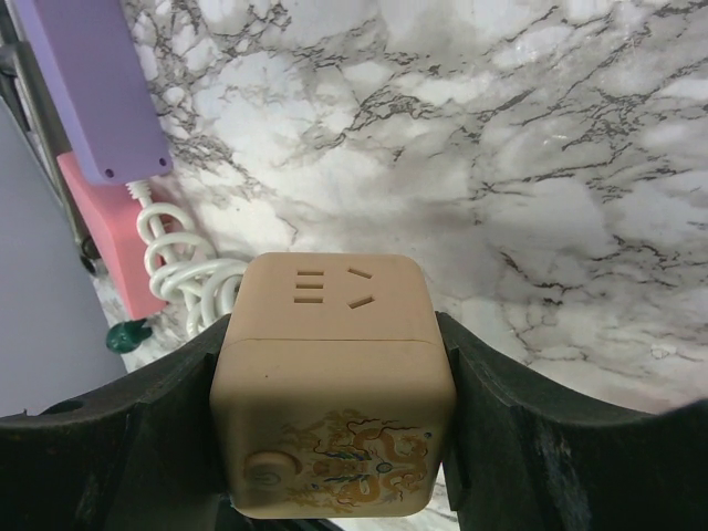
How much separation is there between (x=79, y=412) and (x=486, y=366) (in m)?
0.078

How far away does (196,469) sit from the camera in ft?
0.324

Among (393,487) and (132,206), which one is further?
(132,206)

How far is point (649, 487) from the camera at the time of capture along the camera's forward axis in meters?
0.043

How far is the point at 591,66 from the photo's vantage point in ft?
0.421

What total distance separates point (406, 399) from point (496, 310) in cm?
9.8

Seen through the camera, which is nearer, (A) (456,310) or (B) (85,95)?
(A) (456,310)

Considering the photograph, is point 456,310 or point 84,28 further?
point 84,28

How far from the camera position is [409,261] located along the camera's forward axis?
0.131 m

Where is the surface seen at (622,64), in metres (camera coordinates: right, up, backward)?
(0.076, 0.058, -0.123)

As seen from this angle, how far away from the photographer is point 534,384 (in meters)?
0.085

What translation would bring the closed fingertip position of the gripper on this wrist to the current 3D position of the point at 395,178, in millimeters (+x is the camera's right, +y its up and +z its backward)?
(23, 58, -39)

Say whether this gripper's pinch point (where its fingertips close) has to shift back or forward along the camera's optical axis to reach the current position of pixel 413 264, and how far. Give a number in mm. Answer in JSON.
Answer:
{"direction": "back", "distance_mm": 19}

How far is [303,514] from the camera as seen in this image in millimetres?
112

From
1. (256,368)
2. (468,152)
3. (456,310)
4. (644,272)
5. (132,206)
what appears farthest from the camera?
(132,206)

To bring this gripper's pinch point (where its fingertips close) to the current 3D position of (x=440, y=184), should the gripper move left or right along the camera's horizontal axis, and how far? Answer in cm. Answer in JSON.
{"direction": "right", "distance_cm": 4.0}

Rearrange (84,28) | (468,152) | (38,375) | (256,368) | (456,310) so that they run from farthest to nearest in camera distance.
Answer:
(38,375), (84,28), (456,310), (468,152), (256,368)

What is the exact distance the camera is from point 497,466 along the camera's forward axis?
7.8cm

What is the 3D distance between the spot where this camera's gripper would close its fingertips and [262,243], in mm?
135

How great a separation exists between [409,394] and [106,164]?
0.262 m

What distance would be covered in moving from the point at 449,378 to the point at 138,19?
0.291 metres

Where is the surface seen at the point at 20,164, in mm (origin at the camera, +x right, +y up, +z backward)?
(-400, 123, -510)

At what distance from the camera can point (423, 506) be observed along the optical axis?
0.371 ft

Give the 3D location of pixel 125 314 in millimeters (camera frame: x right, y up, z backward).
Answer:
(-263, -53, -490)

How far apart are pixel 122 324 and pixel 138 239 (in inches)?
7.29

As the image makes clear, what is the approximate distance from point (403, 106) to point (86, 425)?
15.2 centimetres

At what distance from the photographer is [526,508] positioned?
6.8cm
